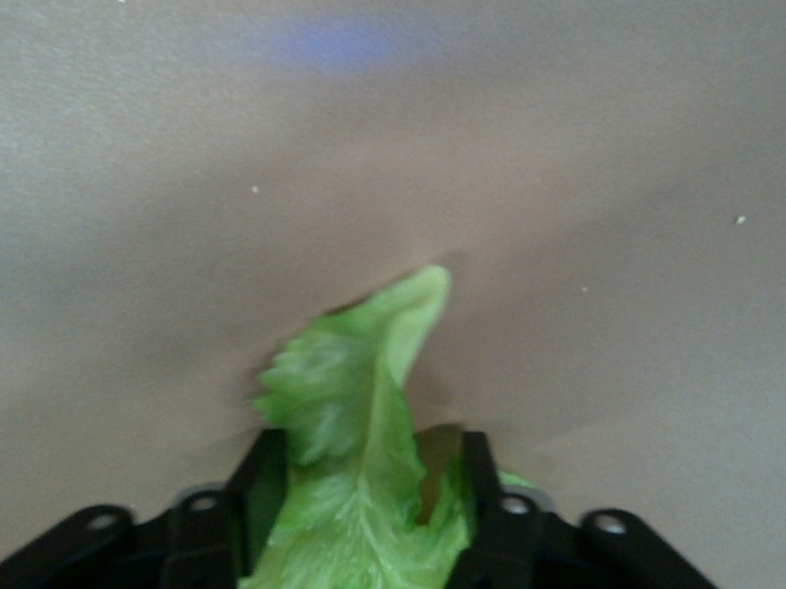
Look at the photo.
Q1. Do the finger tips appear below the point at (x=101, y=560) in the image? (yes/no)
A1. No.

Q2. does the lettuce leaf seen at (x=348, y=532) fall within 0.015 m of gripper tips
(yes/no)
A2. No.

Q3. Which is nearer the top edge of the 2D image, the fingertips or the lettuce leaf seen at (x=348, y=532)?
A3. The fingertips.

